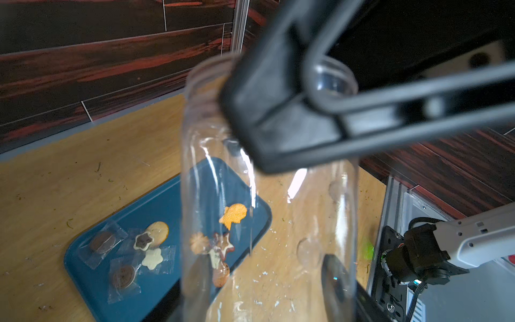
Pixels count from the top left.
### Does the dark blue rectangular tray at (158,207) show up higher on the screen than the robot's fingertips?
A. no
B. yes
B. yes

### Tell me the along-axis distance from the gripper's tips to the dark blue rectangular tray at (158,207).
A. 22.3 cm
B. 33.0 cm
A. 22.3 cm

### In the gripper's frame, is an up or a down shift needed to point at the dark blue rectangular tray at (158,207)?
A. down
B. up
A. down

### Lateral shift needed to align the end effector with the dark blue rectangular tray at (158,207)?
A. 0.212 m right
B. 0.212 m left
B. 0.212 m left

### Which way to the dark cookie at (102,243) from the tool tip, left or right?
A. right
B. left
B. left

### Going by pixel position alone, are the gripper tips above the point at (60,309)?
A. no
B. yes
B. yes

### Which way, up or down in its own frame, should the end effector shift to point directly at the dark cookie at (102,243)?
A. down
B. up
A. down

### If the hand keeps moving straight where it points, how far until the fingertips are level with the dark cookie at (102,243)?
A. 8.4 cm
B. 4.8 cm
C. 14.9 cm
C. 14.9 cm

